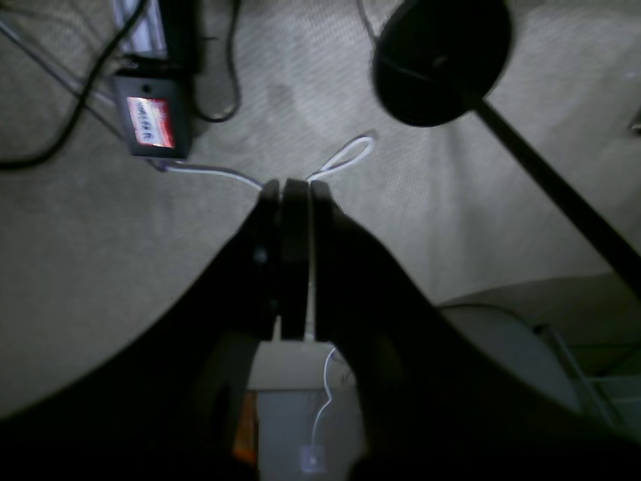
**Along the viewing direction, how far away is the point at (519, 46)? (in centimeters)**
56.6 centimeters

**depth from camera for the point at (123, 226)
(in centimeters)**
72.4 centimeters

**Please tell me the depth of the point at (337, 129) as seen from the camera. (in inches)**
24.6 inches

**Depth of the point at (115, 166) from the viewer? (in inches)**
25.0 inches

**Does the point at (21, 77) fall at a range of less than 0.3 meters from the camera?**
no

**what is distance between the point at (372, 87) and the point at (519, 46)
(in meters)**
0.224 meters

